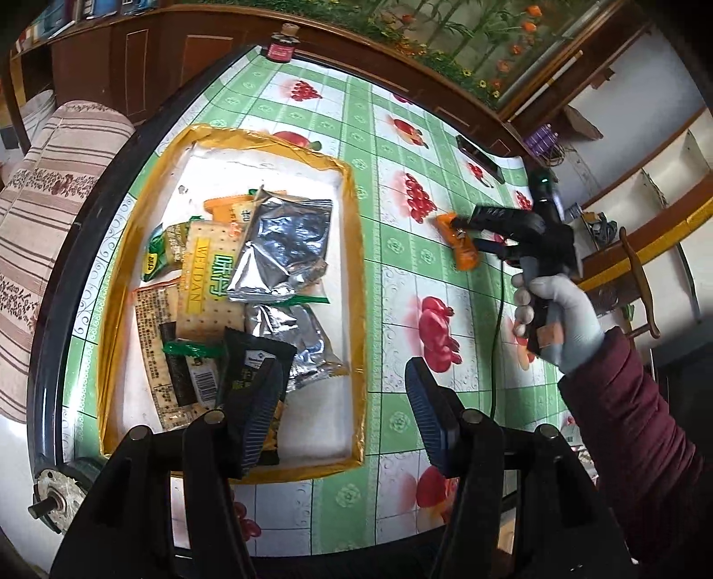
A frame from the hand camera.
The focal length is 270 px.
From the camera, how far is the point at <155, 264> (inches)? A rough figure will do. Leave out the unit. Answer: 7
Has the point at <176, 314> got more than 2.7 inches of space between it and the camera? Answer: Yes
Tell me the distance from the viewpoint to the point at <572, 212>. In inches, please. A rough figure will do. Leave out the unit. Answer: 17
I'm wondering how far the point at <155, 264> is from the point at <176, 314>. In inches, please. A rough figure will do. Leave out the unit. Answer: 2
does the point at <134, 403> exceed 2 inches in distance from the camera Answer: Yes
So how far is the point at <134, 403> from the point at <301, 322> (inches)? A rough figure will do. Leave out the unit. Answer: 6
